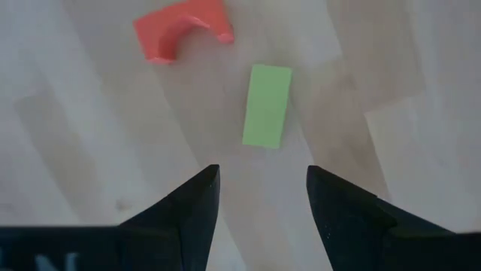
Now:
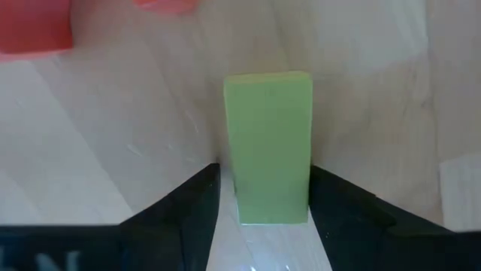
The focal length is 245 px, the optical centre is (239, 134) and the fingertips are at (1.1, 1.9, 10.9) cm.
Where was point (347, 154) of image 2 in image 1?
[311, 112]
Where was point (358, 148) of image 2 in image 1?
[316, 108]
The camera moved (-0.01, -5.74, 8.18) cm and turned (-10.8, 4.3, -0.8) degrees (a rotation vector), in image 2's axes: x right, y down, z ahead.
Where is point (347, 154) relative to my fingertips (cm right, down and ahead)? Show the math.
Same point in image 1: (311, 112)
Lens distortion: small
With the camera's turn undone = (311, 112) rotated by (10.8, -4.3, 0.8) degrees = (294, 66)
Parallax in y = 66 - 154 = -88 px
Pixels from centre = 66 - 134 = -68 px
Depth = (focal length · move down - pixels from centre · move ahead) / parallax = (245 · (-5.74) - (-68) · 8.18) / (-88) = (-1406.3 - (-556.24)) / (-88) = -850.06 / (-88) = 9.7 cm
Right of the camera = (x - centre x) · depth / focal length = (347 - 239) · 9.7 / 245 = 4.3 cm
Down from the camera = (y - centre y) · depth / focal length = (154 - 134) · 9.7 / 245 = 0.8 cm
Offset = (right, down, depth) - fingertips = (4.3, 0.8, 9.7) - (1.1, 1.9, 10.9) = (3.2, -1.1, -1.2) cm
Would closing now pinch that exact spot? maybe
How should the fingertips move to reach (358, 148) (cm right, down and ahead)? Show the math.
Same point in image 1: (316, 108)
Lens distortion: small
With the camera's turn undone = (316, 108) rotated by (10.8, -4.3, 0.8) degrees = (299, 62)
Parallax in y = 62 - 148 = -86 px
Pixels from centre = 62 - 134 = -72 px
Depth = (focal length · move down - pixels from centre · move ahead) / parallax = (245 · (-5.74) - (-72) · 8.18) / (-86) = (-1406.3 - (-588.96)) / (-86) = -817.34 / (-86) = 9.5 cm
Right of the camera = (x - centre x) · depth / focal length = (358 - 239) · 9.5 / 245 = 4.6 cm
Down from the camera = (y - centre y) · depth / focal length = (148 - 134) · 9.5 / 245 = 0.5 cm
Offset = (right, down, depth) - fingertips = (4.6, 0.5, 9.5) - (1.1, 1.9, 10.9) = (3.5, -1.4, -1.4) cm
Would closing now pinch that exact spot? maybe
